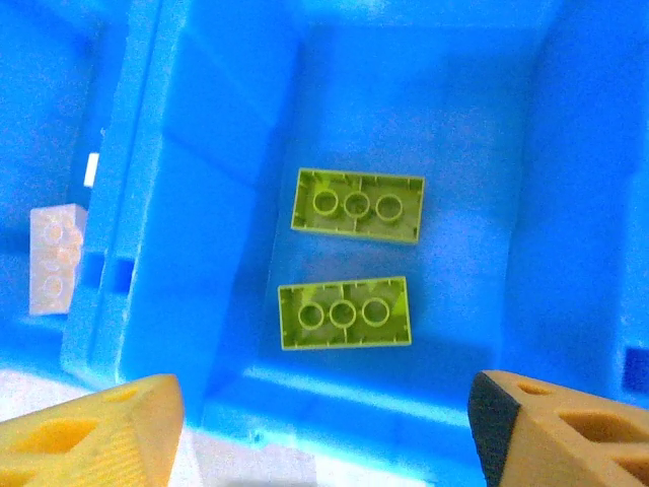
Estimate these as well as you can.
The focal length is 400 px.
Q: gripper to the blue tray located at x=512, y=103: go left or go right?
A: right
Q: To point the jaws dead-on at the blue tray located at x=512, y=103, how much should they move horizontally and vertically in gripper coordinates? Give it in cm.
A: right 10 cm / up 5 cm
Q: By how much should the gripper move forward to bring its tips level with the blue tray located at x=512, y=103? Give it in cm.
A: approx. 15 cm
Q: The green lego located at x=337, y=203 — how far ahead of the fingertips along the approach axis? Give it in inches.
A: approx. 5 in
